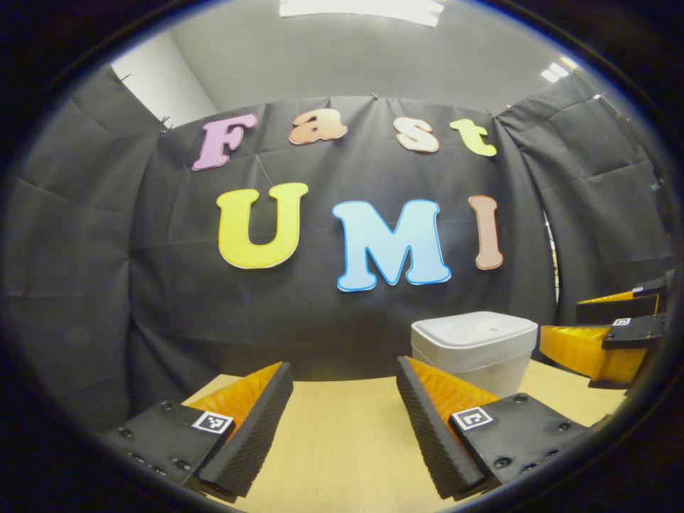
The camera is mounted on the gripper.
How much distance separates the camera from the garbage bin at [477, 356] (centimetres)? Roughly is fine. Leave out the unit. 25
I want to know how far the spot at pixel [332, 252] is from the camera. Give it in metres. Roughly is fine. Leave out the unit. 0.74
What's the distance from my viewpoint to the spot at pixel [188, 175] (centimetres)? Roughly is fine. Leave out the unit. 76
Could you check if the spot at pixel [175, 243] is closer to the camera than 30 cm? no
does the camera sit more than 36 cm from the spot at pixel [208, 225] yes
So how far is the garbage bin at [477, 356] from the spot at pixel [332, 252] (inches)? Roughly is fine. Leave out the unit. 22
